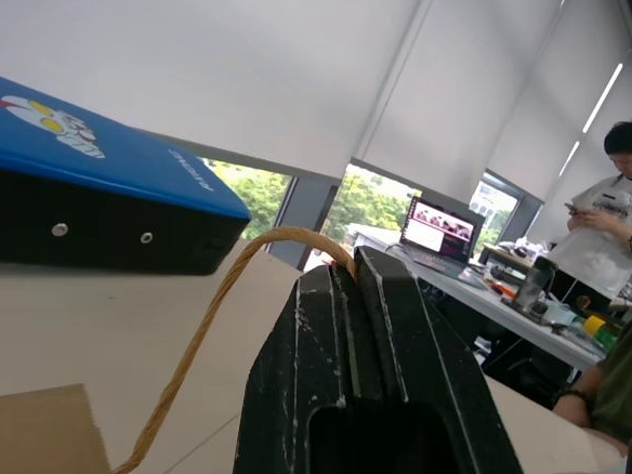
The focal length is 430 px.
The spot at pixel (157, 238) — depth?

17.3 inches

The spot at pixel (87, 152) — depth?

15.3 inches

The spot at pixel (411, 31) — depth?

56.3 inches

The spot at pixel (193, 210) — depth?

17.8 inches

